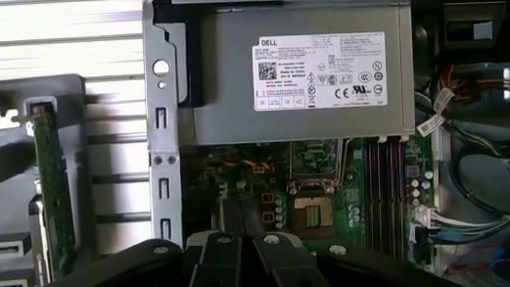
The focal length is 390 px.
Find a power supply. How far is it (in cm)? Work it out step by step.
Location: (309, 83)
Edges: (200, 77), (412, 67)
Size in pixels = sqrt((412 - 200)^2 + (77 - 67)^2) = 212 px
True size: about 12.2 cm
Distance from the camera = focal length * true size / size in pixels = 390 * 12.2 / 212 = 22.4 cm
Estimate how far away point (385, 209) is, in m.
0.363
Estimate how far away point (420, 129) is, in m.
0.342
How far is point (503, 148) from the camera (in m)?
0.341
